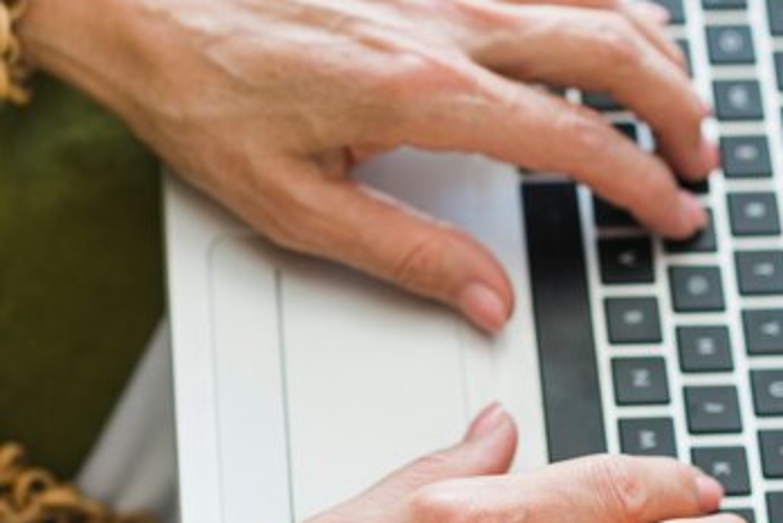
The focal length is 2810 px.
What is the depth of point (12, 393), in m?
0.829
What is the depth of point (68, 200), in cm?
80.7
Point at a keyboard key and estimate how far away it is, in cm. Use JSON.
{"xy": [564, 322], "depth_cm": 75.2}
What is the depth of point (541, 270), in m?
0.761
